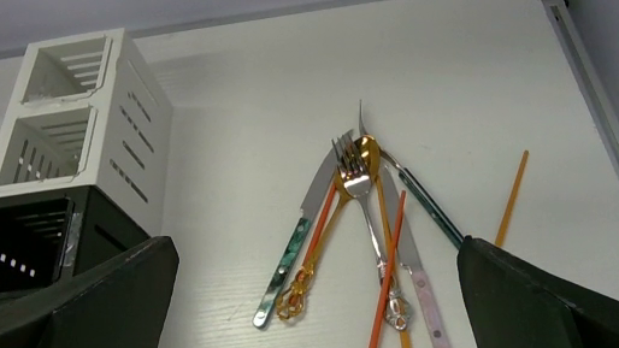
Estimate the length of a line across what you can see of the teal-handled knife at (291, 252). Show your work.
Real span ~ 19.8 cm
Opposite edges: (259, 328), (334, 152)
Apparent span = sqrt((334 - 259)**2 + (328 - 152)**2) = 191 px
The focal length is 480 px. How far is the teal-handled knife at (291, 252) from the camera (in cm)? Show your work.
Depth = focal length * real span / apparent span = 480 * 19.8 / 191 = 49.8 cm
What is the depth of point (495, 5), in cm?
59.0
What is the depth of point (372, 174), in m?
0.484
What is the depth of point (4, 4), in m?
0.652
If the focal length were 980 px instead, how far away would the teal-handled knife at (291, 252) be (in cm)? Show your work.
Depth = focal length * real span / apparent span = 980 * 19.8 / 191 = 101.6 cm
